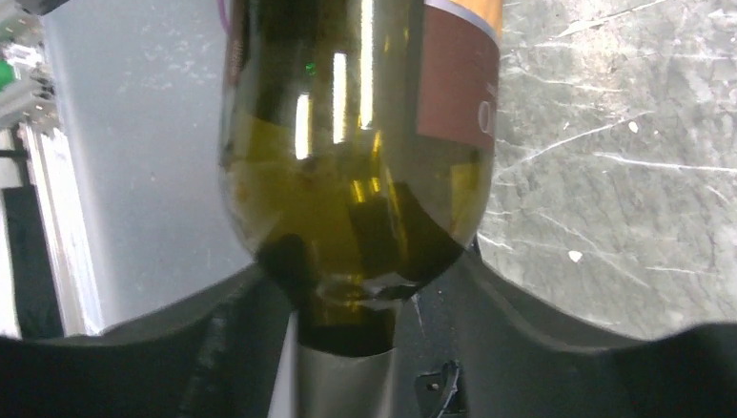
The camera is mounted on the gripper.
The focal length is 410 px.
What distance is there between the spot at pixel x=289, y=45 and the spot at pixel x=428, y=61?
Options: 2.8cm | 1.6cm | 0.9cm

2.8cm

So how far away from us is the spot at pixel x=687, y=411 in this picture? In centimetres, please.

3.2cm

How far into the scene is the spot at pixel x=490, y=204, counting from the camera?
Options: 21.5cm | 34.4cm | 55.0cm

34.4cm

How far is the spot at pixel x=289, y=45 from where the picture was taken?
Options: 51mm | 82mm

82mm

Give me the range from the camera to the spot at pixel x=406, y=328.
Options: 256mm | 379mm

379mm

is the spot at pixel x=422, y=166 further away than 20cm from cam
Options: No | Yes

No

